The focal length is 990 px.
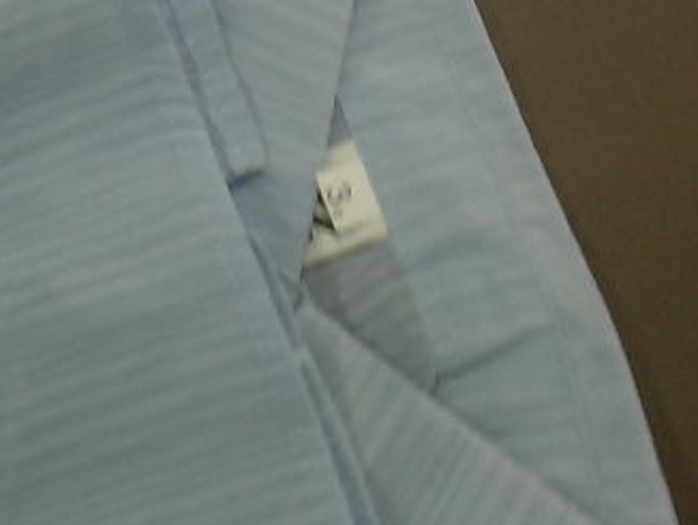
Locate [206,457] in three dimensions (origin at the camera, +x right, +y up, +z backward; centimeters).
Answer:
(-3.2, -4.4, -22.4)

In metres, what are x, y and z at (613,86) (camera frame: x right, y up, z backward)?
(0.064, 0.043, -0.247)

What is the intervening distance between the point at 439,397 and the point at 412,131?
63 millimetres

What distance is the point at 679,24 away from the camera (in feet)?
0.822

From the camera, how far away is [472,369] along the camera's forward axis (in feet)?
0.763

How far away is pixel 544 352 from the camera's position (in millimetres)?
233

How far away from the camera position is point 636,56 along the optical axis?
248 millimetres

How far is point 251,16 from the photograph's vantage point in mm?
242

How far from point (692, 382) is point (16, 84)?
0.175m

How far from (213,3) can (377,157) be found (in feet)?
0.185

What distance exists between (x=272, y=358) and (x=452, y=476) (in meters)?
0.048

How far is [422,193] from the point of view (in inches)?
9.39

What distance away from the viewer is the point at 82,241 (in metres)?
0.229

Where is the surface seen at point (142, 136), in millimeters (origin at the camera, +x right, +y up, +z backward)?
(-50, 30, -234)

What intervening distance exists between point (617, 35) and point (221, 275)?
114 millimetres

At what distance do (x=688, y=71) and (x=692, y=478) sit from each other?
3.81 inches

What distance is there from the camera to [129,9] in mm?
240

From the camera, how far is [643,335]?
0.238 m
